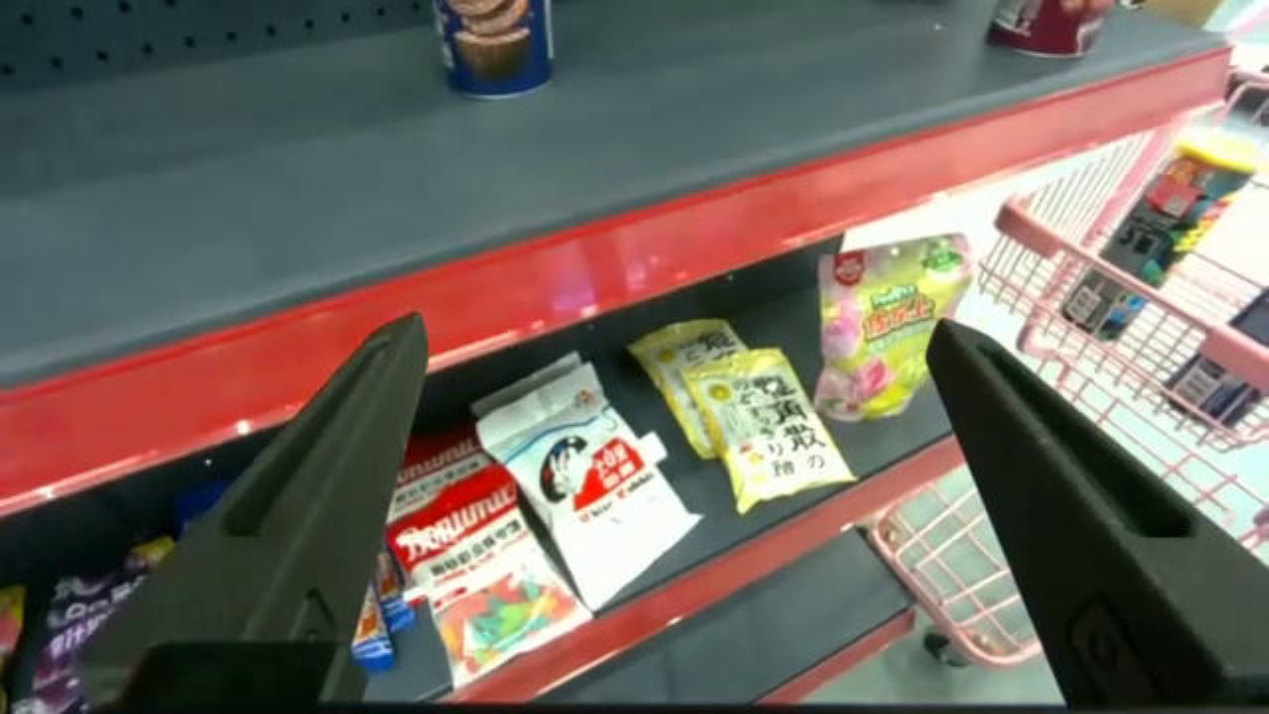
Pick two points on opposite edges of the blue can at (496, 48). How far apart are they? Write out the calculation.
True span ≈ 6.4 cm
Edges: (441, 48), (552, 48)
Span in pixels = 552 - 441 = 111 px
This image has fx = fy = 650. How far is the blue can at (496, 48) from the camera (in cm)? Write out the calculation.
Depth = focal length * true span / span in pixels = 650 * 6.4 / 111 = 37.5 cm
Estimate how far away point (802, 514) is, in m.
0.664
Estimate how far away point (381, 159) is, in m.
0.328
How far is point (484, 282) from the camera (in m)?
0.273
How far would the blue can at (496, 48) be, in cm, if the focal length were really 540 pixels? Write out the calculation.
Depth = focal length * true span / span in pixels = 540 * 6.4 / 111 = 31.1 cm
